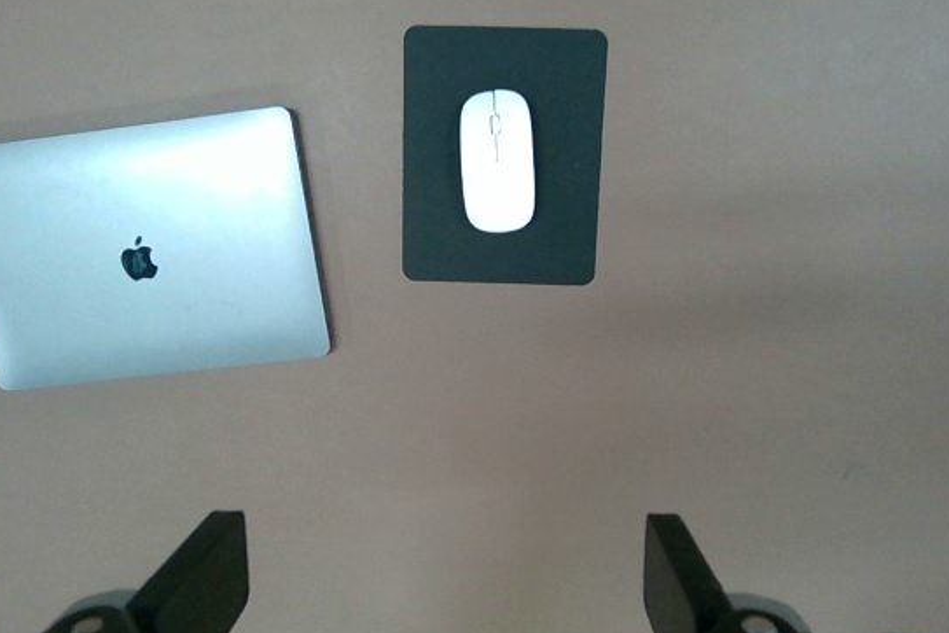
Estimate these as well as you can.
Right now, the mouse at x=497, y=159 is 41 centimeters from the gripper tips.
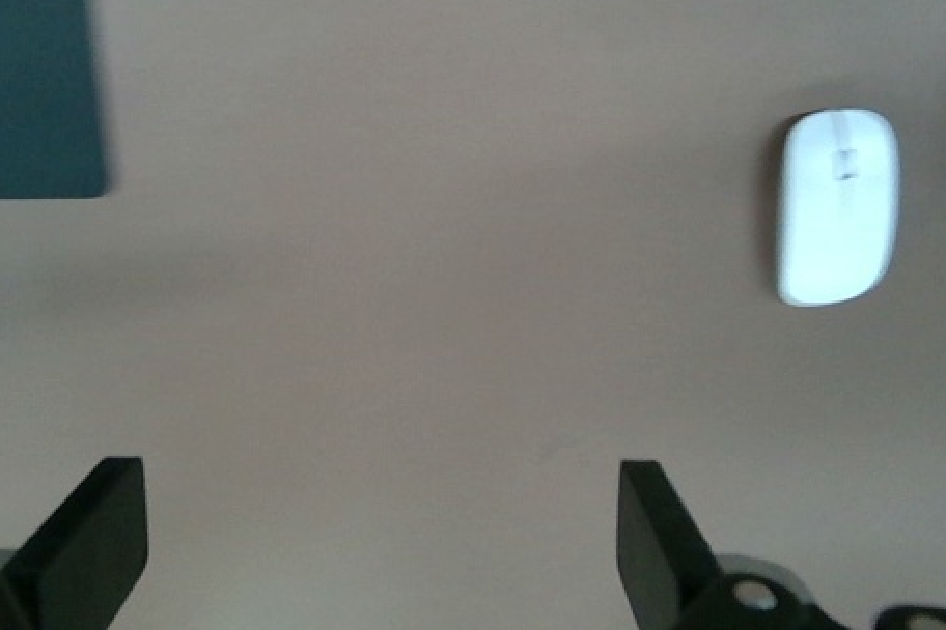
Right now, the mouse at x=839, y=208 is 35 centimeters from the gripper tips.
